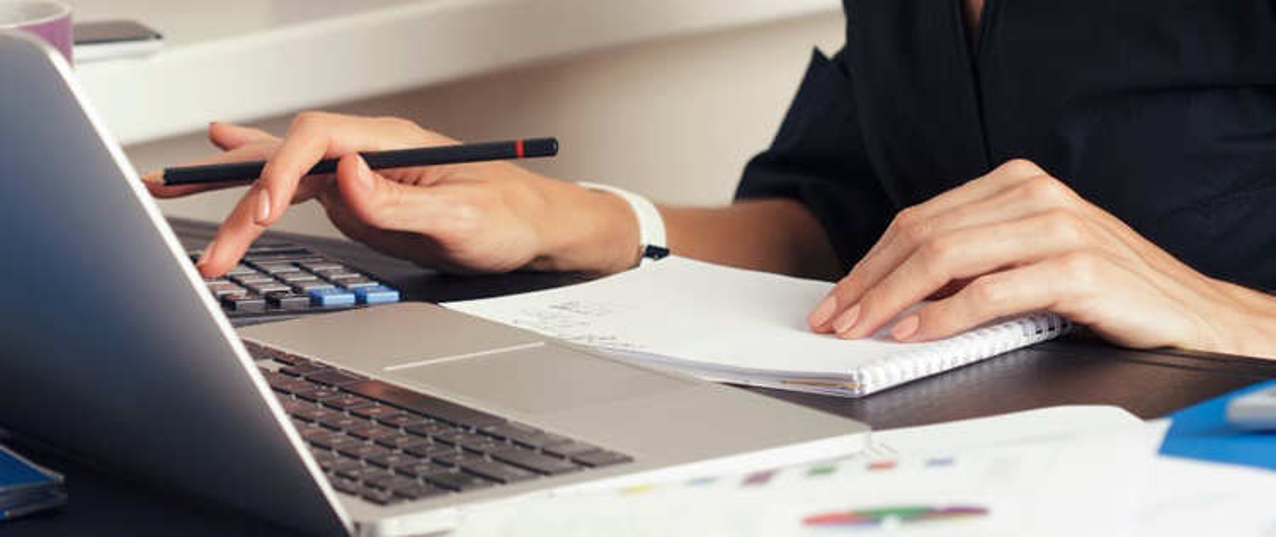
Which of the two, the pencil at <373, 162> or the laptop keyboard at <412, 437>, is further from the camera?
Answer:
The pencil.
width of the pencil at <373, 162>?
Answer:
0.7 cm.
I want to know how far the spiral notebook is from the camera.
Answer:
112.6 cm.
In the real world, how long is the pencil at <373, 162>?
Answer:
17.5 cm.
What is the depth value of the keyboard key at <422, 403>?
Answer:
97.3 cm.
